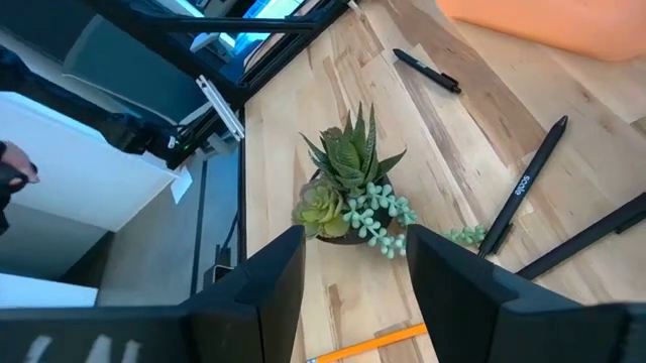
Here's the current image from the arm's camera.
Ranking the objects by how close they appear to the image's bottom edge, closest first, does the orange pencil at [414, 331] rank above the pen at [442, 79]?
yes
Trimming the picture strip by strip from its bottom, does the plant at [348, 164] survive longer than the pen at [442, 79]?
no
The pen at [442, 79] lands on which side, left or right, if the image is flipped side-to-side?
left
